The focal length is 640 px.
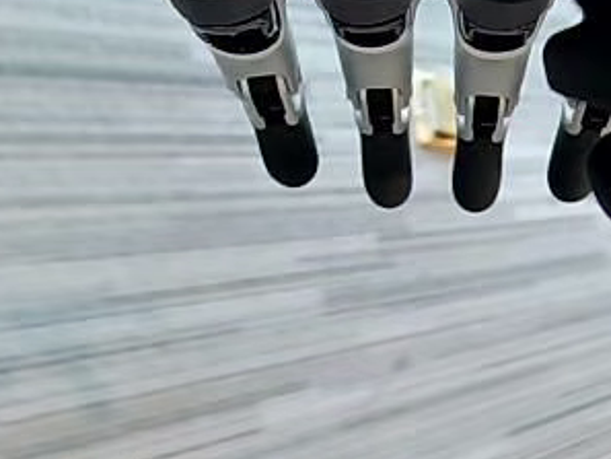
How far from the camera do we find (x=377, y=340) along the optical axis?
764 millimetres

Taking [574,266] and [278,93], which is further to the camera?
[574,266]

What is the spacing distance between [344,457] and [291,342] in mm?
142

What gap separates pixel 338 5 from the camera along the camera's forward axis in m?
0.12

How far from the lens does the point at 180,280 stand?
0.69m

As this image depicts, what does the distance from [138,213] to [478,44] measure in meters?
0.59

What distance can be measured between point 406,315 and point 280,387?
0.20 metres

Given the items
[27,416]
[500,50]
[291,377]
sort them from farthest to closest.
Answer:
[291,377] → [27,416] → [500,50]

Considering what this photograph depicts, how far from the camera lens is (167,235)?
27.45 inches

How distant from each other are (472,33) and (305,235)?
2.082ft

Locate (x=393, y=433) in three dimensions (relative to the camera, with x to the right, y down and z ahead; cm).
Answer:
(10.2, 24.0, 73.1)

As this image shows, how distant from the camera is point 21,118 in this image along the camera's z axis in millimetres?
685

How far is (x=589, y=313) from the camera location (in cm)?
95.2

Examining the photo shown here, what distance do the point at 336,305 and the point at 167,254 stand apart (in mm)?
193

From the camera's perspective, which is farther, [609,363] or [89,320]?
[609,363]

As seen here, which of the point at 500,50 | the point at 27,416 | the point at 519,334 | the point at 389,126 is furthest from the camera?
the point at 519,334

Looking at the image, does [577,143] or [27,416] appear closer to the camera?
[577,143]

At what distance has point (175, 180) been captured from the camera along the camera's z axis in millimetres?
723

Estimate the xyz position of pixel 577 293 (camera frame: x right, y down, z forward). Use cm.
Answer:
(42.5, 9.6, 95.4)

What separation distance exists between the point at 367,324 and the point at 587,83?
717mm

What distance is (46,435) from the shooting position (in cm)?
58.8

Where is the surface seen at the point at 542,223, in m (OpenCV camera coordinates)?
(0.367, -0.014, 0.968)

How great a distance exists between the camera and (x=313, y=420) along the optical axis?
0.69m
